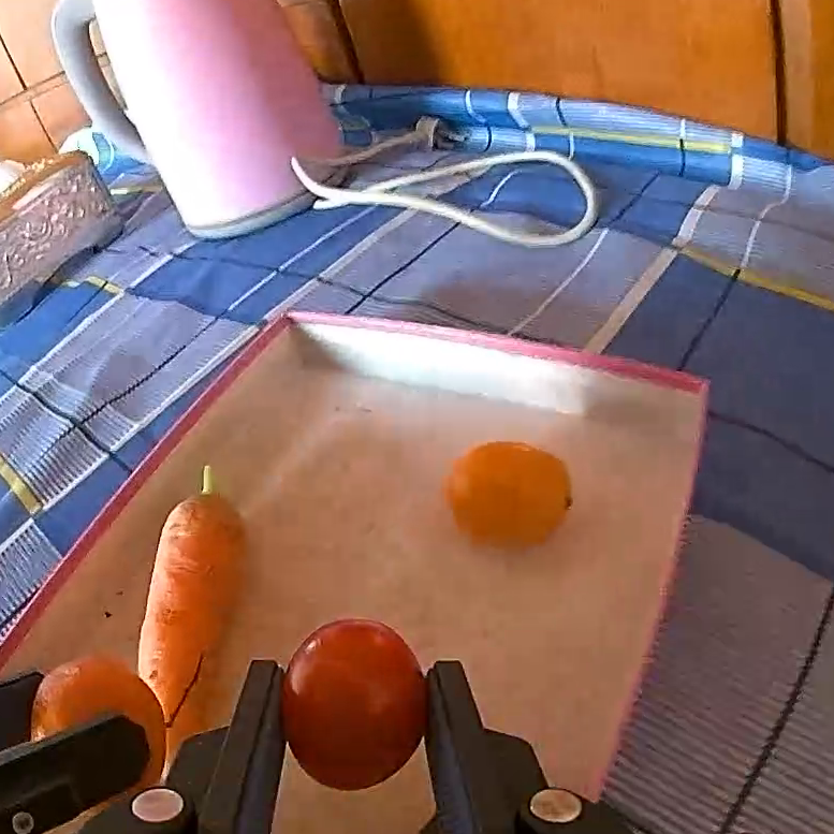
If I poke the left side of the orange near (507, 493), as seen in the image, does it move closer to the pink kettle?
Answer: no
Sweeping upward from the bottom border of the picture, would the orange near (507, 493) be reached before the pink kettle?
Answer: yes
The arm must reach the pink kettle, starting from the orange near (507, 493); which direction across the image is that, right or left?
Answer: left
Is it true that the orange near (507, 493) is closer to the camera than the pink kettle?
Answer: yes
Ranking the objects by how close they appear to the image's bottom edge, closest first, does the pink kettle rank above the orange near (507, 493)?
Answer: no
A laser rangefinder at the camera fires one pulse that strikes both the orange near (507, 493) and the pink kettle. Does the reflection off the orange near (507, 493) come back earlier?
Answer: yes
